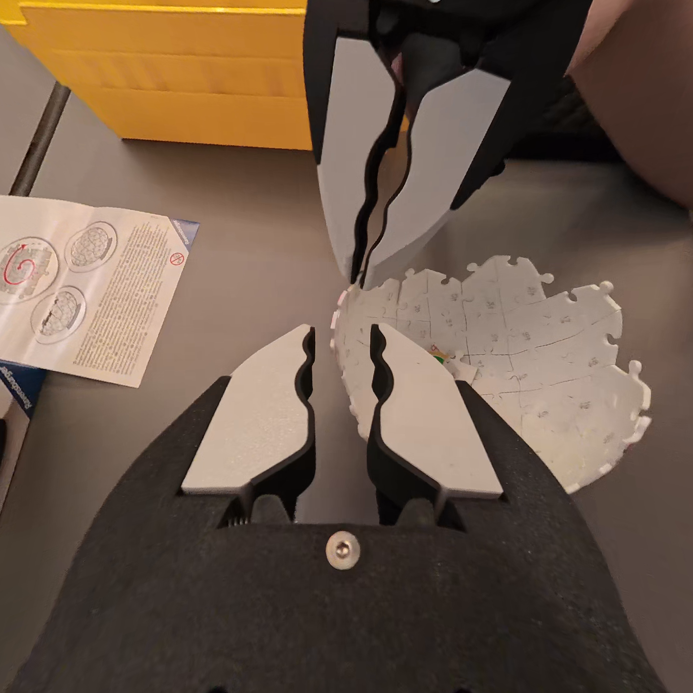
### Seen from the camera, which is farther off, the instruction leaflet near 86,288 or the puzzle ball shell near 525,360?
the instruction leaflet

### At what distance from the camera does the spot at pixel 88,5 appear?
approximately 7.1 inches

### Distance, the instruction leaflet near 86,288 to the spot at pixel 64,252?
approximately 1.9 inches

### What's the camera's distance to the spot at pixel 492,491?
approximately 2.5 inches

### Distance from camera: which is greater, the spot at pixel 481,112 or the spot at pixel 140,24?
the spot at pixel 140,24

